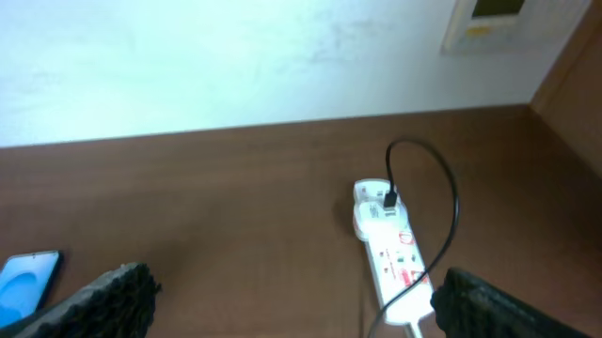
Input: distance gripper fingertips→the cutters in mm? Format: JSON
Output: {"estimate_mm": null}
Input: Point to the black plug, then give the depth in mm. Format: JSON
Output: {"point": [389, 198], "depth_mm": 398}
